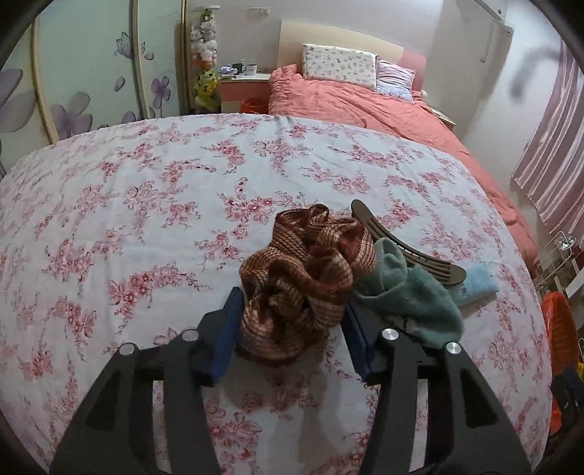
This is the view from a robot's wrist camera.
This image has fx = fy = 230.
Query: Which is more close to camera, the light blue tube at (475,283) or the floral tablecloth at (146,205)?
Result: the light blue tube
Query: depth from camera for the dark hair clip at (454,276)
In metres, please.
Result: About 0.125 m from the camera.
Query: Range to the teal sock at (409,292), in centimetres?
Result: About 10.8 cm from the camera.
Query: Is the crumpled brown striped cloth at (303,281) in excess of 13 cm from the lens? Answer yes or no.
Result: no
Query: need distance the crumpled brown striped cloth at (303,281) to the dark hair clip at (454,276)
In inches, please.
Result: Straight line: 4.5 in.
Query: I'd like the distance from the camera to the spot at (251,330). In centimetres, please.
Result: 9.5 cm from the camera.
